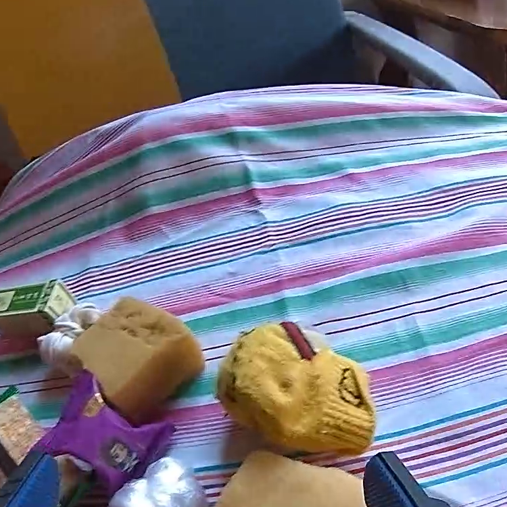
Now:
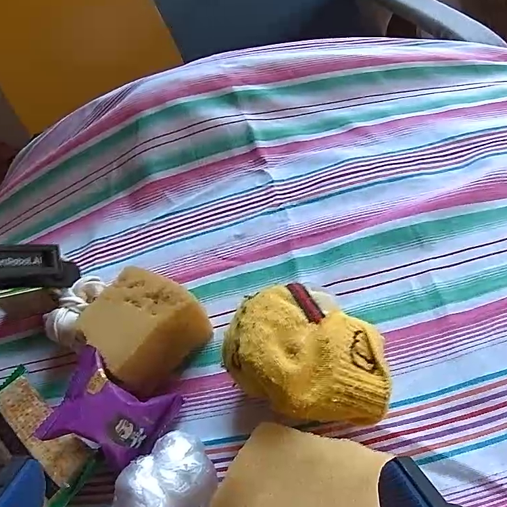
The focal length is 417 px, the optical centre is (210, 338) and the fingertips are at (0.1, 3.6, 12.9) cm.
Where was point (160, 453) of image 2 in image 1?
[153, 477]
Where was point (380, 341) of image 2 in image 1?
[366, 379]
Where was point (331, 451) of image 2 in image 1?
[319, 479]
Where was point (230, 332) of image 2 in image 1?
[226, 365]
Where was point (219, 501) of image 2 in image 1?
out of view
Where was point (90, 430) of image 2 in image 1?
[85, 452]
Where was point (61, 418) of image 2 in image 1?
[57, 439]
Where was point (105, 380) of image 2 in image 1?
[102, 404]
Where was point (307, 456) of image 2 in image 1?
[297, 483]
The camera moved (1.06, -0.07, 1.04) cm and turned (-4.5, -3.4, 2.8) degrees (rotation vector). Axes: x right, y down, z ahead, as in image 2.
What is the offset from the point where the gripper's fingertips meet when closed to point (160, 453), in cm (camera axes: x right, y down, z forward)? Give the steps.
In image 1: (153, 477)
Lens distortion: small
With the camera's turn undone = (153, 477) rotated by (4.5, 3.4, -2.8) degrees = (185, 443)
Shift in x = 185 − 160 = 25 px
Pixels from centre = 185 − 210 = -25 px
Depth = (focal length × move right − pixels from centre × move ahead) / shift = (417 × 1.06 − (-25) × 1.04) / 25 = (442.02 − (-26)) / 25 = 468.02 / 25 = 18.7 cm
Right of the camera ≈ -2.3 cm
Down from the camera ≈ 5.4 cm
From the fingertips = (right, down, depth) − fingertips = (-2.3, 5.4, 18.7) − (0.1, 3.6, 12.9) = (-2.4, 1.8, 5.8) cm
Would the fingertips close on that exact spot? no
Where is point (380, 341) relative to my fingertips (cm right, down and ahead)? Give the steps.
In image 1: (366, 379)
Lens distortion: small
With the camera's turn undone = (366, 379) rotated by (4.5, 3.4, -2.8) degrees = (395, 338)
Shift in x = 395 − 380 = 15 px
Pixels from centre = 395 − 210 = 185 px
Depth = (focal length × move right − pixels from centre × move ahead) / shift = (417 × 1.06 − 185 × 1.04) / 15 = (442.02 − 192.4) / 15 = 249.62 / 15 = 16.6 cm
Right of the camera ≈ 7.2 cm
Down from the camera ≈ 0.2 cm
From the fingertips = (right, down, depth) − fingertips = (7.2, 0.2, 16.6) − (0.1, 3.6, 12.9) = (7.1, -3.4, 3.7) cm
Would the fingertips close on that exact spot? no
